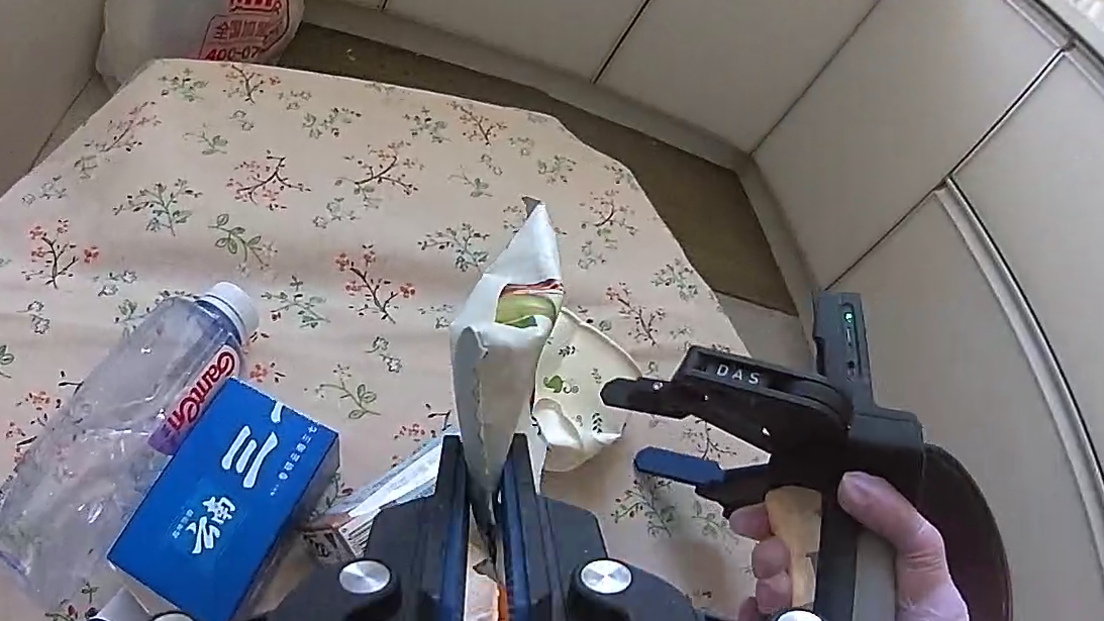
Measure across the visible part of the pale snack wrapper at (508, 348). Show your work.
Actual span ≈ 1.6 cm
Opposite edges: (449, 333), (541, 357)
Span in the image = √((541 − 449)² + (357 − 333)²) = 95 px
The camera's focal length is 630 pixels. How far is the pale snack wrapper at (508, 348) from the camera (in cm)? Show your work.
Distance = focal length × actual span ÷ span in the image = 630 × 1.6 ÷ 95 = 10.6 cm
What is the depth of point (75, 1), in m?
0.559
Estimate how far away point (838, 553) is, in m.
0.214
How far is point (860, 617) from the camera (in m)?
0.192
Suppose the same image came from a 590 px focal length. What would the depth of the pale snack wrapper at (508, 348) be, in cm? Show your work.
Distance = focal length × actual span ÷ span in the image = 590 × 1.6 ÷ 95 = 9.9 cm
